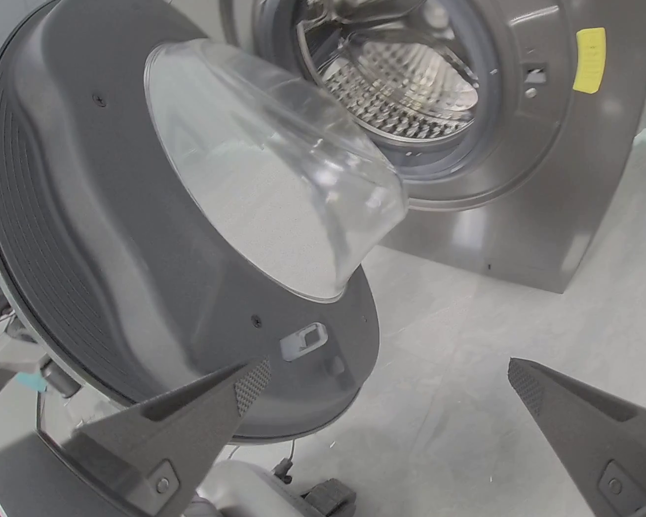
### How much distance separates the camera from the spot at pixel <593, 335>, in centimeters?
31.5 cm

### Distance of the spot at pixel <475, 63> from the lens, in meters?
0.159 m

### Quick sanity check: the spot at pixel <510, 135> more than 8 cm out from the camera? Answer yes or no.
Yes

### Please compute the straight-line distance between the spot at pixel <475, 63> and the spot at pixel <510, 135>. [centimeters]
8.4 cm

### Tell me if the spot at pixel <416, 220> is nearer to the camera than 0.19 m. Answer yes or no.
No

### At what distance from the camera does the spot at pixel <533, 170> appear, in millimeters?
208 mm

